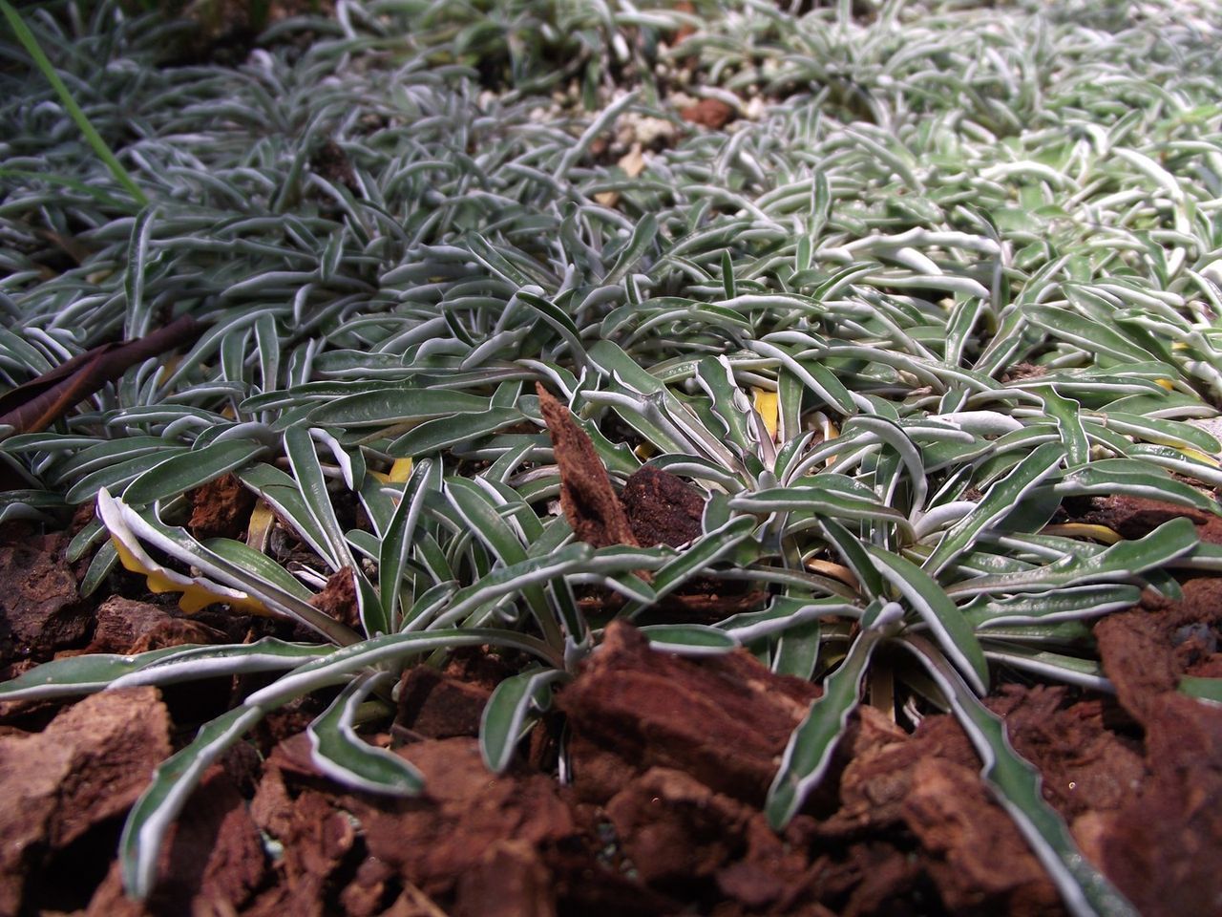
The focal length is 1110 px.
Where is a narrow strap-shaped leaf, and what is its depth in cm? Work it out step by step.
Position in the image: (392, 651)
Edge pixels: (245, 701), (537, 637)
Apparent span = sqrt((537 - 245)**2 + (701 - 637)**2) = 299 px
Actual span ~ 5.5 cm
Depth = focal length * actual span / apparent span = 1110 * 5.5 / 299 = 20.4 cm
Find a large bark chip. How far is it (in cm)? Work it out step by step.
Position in the image: (583, 480)
Edge pixels: (541, 385), (611, 544)
Apparent span = sqrt((611 - 541)**2 + (544 - 385)**2) = 174 px
Actual span ~ 3.5 cm
Depth = focal length * actual span / apparent span = 1110 * 3.5 / 174 = 22.3 cm
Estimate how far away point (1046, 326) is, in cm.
28.4
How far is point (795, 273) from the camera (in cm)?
30.0
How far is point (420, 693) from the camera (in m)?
0.209
